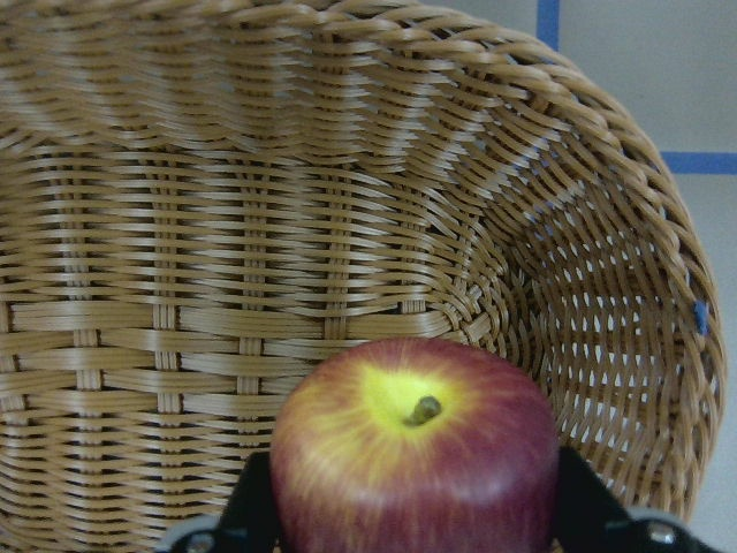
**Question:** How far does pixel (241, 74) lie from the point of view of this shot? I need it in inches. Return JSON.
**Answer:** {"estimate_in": 6.9}

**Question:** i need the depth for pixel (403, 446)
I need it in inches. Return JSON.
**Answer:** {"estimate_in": 5.1}

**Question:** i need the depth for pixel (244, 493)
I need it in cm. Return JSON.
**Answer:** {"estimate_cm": 12.5}

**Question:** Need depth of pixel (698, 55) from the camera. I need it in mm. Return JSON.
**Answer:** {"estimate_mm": 239}

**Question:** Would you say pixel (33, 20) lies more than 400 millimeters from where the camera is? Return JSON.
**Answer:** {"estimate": false}

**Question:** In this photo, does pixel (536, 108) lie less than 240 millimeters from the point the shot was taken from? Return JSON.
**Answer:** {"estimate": true}

